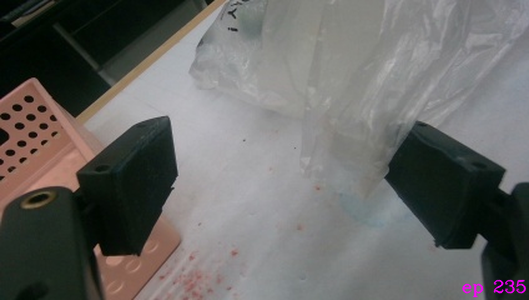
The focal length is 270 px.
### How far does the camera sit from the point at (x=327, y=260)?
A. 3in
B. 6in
B

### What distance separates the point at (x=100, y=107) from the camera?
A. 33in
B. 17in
B

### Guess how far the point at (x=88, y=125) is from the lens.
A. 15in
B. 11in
A

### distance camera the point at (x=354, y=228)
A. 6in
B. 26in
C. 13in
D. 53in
A

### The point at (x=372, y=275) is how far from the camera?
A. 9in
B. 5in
B

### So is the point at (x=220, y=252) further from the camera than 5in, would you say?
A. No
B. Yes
B

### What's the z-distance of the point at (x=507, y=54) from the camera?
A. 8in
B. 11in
A

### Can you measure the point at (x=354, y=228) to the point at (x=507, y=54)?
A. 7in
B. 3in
A

